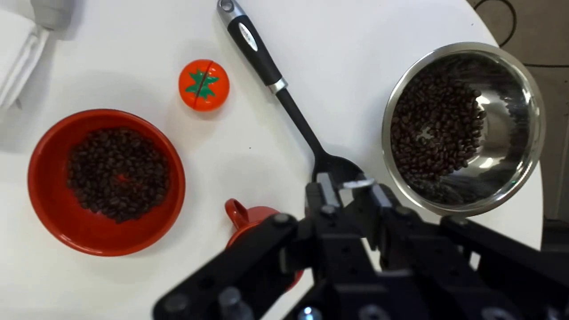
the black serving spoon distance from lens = 41.3cm
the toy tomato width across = 5.6cm
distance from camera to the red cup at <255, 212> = 41.3cm
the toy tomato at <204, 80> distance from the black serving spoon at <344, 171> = 20.1cm
